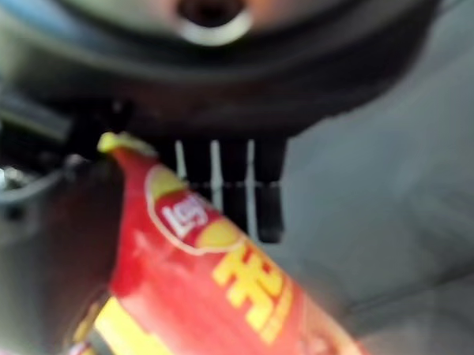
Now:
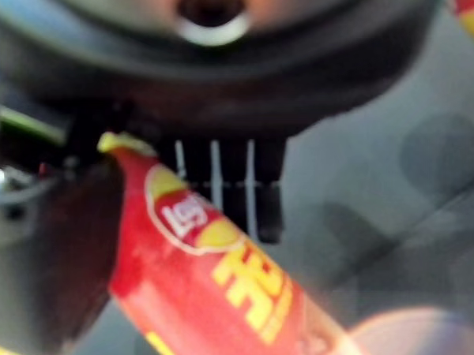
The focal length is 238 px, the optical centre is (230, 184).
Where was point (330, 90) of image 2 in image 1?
on the gripper
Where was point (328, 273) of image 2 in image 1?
[435, 261]
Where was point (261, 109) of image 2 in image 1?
on the gripper
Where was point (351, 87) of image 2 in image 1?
on the gripper
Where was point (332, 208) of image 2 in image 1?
[460, 192]
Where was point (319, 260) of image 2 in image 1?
[428, 246]
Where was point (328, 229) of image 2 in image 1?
[448, 214]
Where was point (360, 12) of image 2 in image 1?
on the gripper
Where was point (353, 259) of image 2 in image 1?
[472, 251]
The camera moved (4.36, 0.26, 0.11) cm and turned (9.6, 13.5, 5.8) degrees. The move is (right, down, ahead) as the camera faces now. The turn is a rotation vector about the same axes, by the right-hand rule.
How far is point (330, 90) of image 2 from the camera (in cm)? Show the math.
Match in image 1: it moves with the camera, so can't triangulate
Depth ~ 5.7 cm
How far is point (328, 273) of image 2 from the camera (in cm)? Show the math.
Match in image 1: (435, 261)
Lens distortion: small
Without the rotation = (435, 261) rotated by (-9.6, -13.5, -5.8) degrees = (368, 275)
Disparity in x = 368 - 328 = 40 px
Pixels from centre = 368 - 230 = 138 px
Depth = (focal length * move right - pixels from centre * move ahead) / disparity = (238 * 4.36 - 138 * 0.11) / 40 = (1037.68 - 15.18) / 40 = 1022.5 / 40 = 25.6 cm
